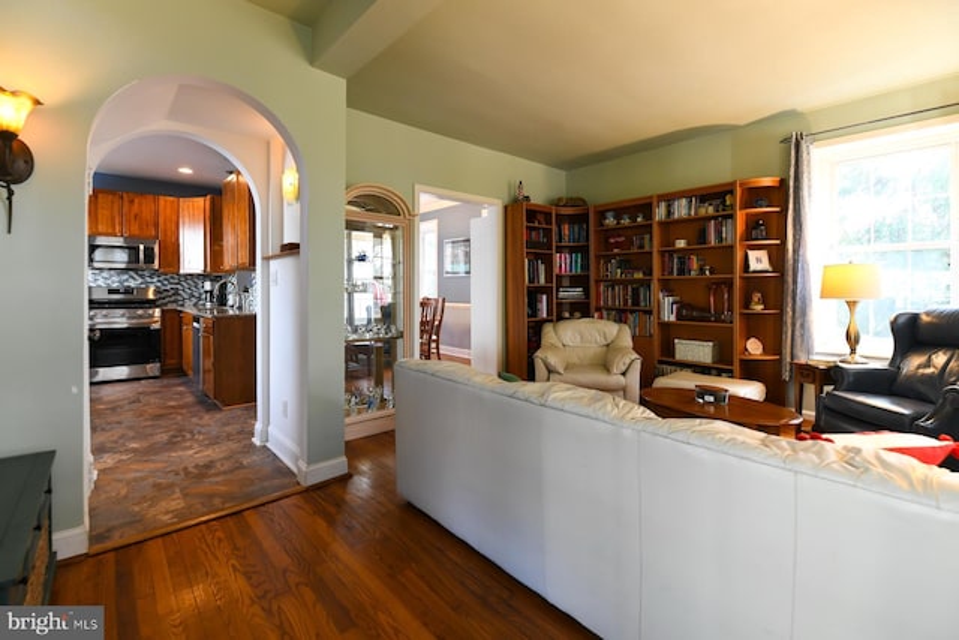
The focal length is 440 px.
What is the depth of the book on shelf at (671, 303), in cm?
460.9
